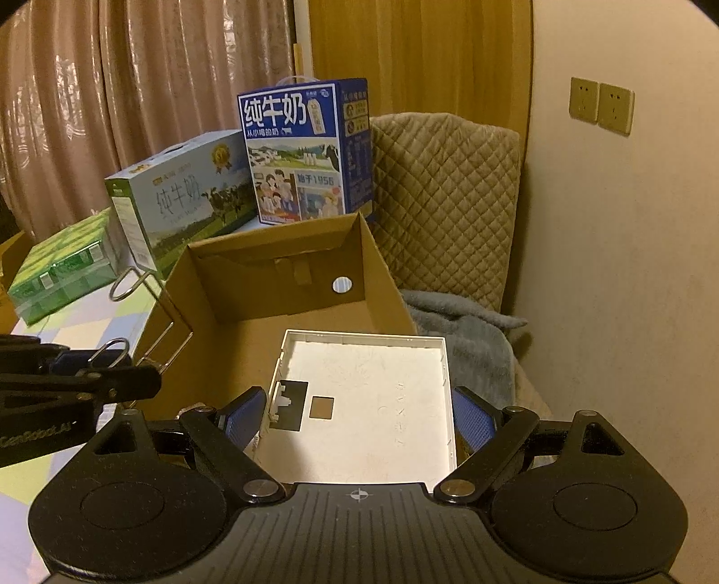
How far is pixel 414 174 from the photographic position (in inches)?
24.90

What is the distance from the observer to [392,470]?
12.3 cm

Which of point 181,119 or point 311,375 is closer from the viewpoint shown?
point 311,375

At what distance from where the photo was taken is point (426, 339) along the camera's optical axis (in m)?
0.16

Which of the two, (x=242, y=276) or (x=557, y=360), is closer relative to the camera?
(x=242, y=276)

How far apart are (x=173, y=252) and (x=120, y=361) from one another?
453 millimetres

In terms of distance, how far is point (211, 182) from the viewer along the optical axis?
0.56 meters

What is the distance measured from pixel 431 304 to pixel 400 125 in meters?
0.40

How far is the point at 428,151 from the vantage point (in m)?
0.61

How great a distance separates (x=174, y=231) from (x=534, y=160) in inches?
31.65

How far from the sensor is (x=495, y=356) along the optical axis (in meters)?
0.65

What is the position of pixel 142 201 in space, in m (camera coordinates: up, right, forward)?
(0.179, -0.352, 0.444)

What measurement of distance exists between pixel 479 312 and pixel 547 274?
0.679 feet

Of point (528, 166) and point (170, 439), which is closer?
point (170, 439)

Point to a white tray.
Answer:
[369,404]

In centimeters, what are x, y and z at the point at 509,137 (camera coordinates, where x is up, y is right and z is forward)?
(38.2, 32.8, 61.3)

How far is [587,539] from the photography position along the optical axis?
3.6cm

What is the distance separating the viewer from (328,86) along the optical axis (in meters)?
0.42
